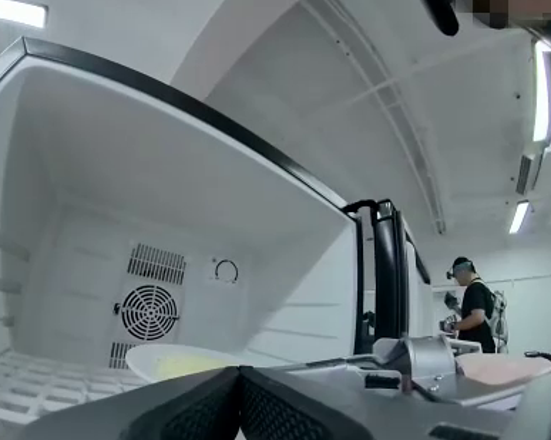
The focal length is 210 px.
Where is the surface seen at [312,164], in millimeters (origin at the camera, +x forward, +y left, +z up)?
(3196, -540, 806)

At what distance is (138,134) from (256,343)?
0.325 metres

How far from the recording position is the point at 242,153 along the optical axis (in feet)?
0.597

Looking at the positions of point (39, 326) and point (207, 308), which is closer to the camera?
point (39, 326)

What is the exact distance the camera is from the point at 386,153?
288.0cm

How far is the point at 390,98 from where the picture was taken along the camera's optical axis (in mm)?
2180

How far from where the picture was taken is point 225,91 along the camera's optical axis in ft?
7.541

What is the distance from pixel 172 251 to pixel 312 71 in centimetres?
245.8

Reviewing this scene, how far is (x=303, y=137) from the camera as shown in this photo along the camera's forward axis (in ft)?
9.278

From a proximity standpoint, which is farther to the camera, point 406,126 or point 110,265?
point 406,126

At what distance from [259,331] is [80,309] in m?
0.269

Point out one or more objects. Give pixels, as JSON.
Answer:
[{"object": "person", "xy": [471, 308]}, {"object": "plate", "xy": [180, 363]}]

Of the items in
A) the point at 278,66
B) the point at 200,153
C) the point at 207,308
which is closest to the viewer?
the point at 200,153

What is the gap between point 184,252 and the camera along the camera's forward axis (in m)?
0.316

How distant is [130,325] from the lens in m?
0.222

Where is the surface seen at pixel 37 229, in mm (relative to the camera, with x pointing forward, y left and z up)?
(162, 275, 4)

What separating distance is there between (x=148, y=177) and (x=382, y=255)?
275 mm

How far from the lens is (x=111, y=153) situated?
162 mm
